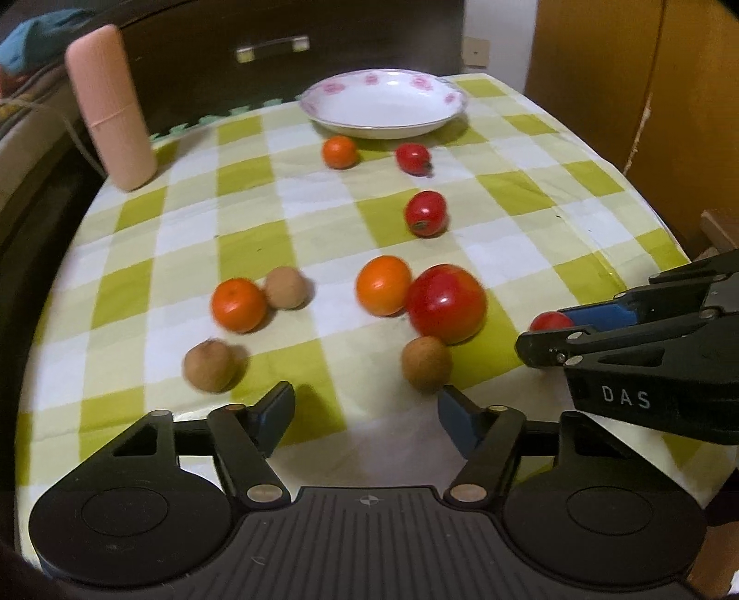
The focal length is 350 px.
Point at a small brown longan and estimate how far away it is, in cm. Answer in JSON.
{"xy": [424, 359], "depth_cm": 16.5}
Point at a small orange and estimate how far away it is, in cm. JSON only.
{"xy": [383, 280], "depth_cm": 18.8}
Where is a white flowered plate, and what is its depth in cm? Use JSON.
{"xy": [373, 103], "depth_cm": 36.5}
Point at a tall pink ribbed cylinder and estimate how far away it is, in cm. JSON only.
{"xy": [121, 151], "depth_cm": 25.6}
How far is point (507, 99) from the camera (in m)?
0.387
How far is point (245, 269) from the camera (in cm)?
22.6
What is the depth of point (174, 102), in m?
0.355
